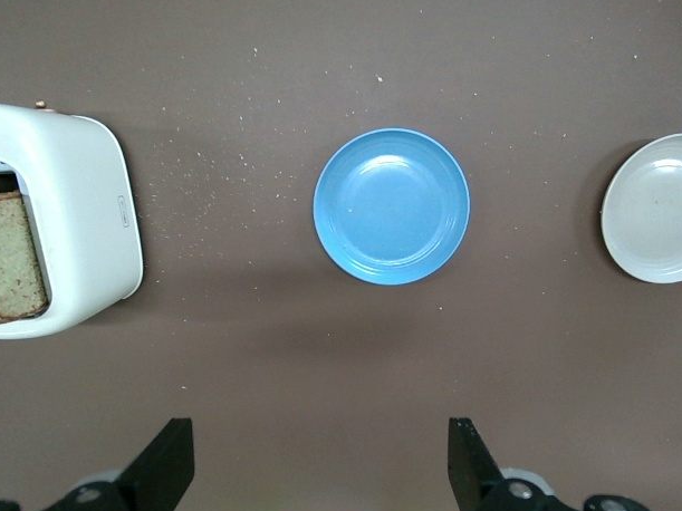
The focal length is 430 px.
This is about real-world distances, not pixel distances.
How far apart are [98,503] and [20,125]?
0.411 metres

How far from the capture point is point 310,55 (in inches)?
21.04

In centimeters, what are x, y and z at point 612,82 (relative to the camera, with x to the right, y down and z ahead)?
(34.8, -22.3, 54.6)

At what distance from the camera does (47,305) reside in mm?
424

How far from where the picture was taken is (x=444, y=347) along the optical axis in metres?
0.614

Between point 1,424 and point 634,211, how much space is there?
0.935 meters

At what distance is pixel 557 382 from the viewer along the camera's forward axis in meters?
0.629

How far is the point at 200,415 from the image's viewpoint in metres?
0.627

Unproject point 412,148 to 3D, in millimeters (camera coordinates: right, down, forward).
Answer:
(90, -134, 546)

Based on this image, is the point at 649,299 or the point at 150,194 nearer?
the point at 150,194

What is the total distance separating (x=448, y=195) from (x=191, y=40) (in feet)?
1.213

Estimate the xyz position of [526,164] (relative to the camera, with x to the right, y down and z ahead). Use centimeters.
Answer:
(24.4, -12.0, 56.5)

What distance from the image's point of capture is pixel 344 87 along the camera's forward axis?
1.780 feet

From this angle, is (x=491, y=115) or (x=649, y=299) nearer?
(x=491, y=115)

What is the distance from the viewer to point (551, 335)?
0.613m

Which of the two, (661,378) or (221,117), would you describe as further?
(661,378)

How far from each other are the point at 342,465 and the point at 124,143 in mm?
546

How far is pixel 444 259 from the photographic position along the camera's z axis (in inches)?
22.13

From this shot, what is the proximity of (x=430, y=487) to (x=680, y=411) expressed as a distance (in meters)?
0.400

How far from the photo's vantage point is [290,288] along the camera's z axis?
1.944ft

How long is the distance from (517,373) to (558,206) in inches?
9.68
